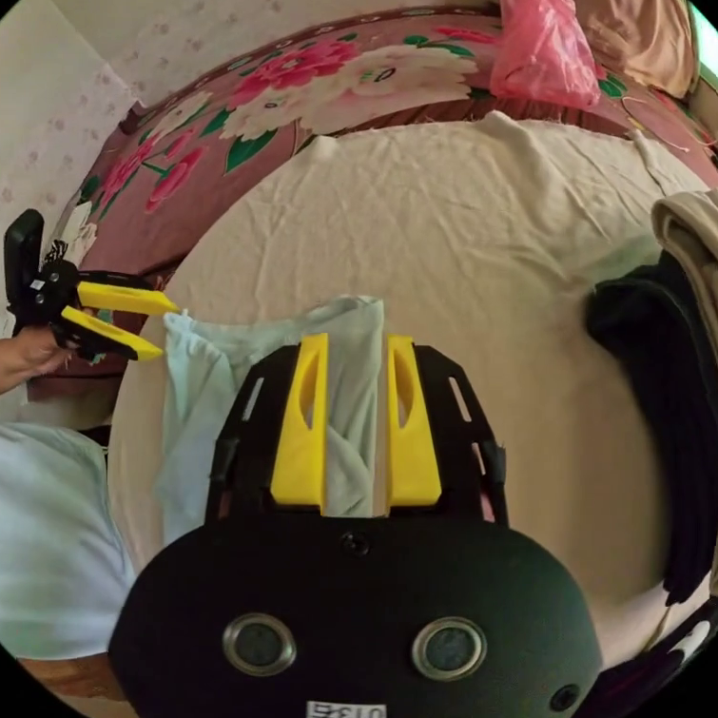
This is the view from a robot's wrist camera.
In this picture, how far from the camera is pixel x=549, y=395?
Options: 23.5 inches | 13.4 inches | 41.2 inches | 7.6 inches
7.6 inches
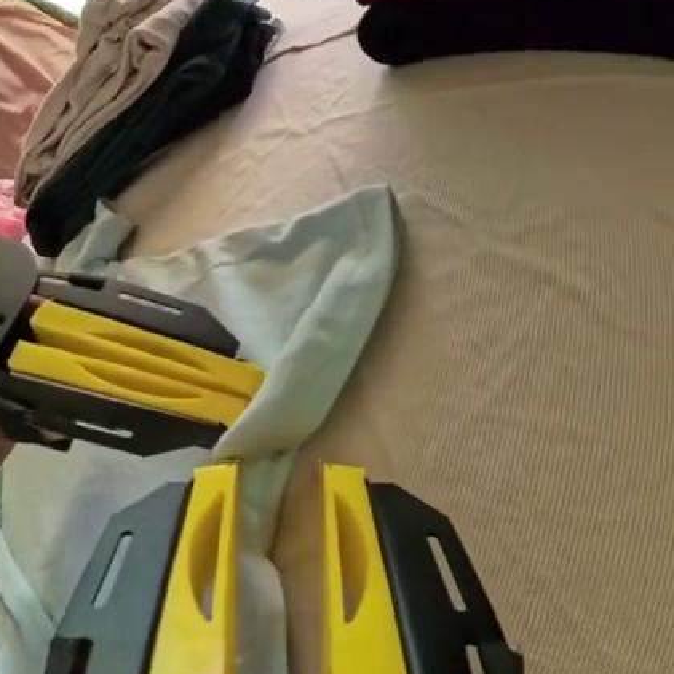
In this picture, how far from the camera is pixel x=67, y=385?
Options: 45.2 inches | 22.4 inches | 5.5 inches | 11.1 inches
5.5 inches
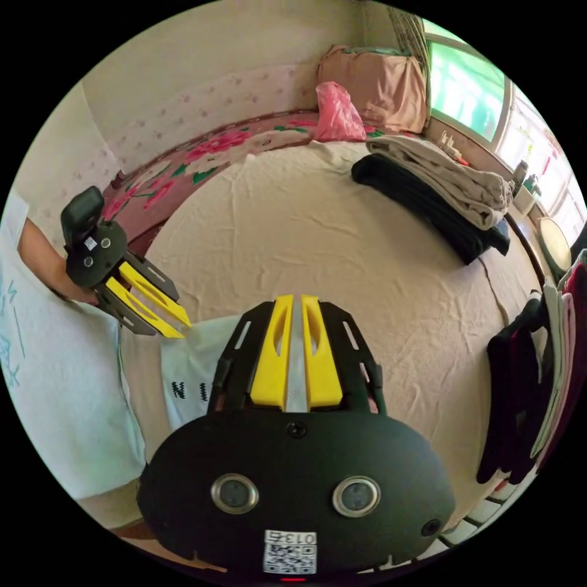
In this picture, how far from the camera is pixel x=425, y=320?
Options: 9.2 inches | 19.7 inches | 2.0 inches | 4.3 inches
9.2 inches
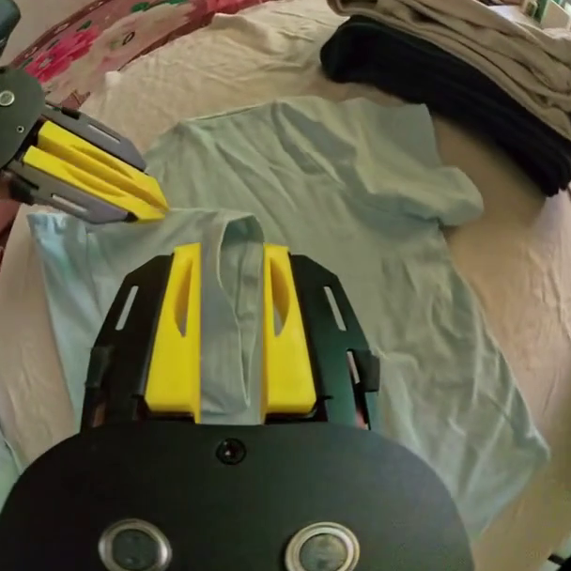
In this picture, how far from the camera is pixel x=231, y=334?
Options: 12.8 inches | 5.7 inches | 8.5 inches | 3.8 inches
8.5 inches
